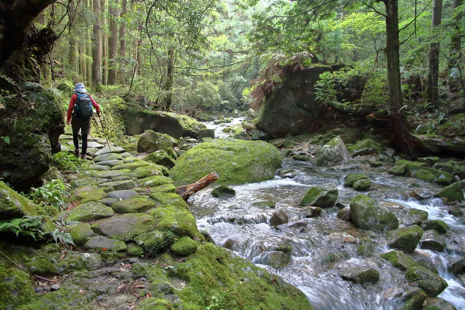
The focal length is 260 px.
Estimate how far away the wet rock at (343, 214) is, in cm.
525.0
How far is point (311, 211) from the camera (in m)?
5.37
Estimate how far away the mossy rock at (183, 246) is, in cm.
254.5
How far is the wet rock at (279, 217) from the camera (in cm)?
496.1
